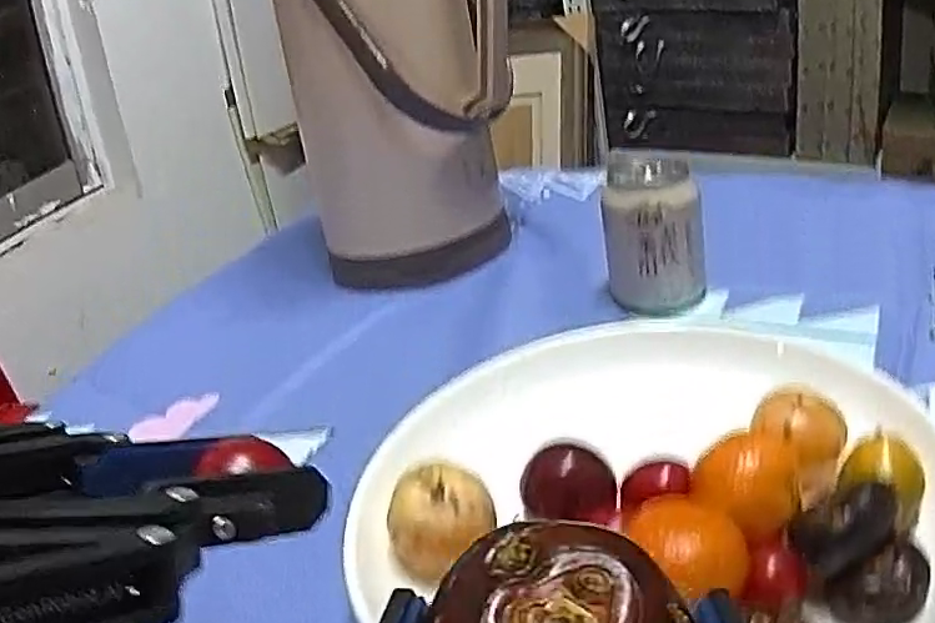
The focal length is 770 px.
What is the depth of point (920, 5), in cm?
125.5
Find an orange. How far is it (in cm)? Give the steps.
Position in the image: (697, 548)
Edge pixels: (654, 498), (738, 594)
Size in the image = √((738 − 654)² + (594 − 498)²) = 128 px
Physical size ≈ 4.4 cm
Depth = focal length × physical size ÷ size in the image = 770 × 4.4 ÷ 128 = 26.5 cm
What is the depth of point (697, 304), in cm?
50.3
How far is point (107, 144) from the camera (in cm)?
128.8
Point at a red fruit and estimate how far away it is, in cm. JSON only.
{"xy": [226, 458], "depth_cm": 19.9}
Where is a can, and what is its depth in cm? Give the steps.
Position in the image: (655, 261)
Edge pixels: (605, 235), (702, 230)
Size in the image = √((702 − 605)² + (235 − 230)²) = 97 px
Physical size ≈ 6.2 cm
Depth = focal length × physical size ÷ size in the image = 770 × 6.2 ÷ 97 = 49.2 cm
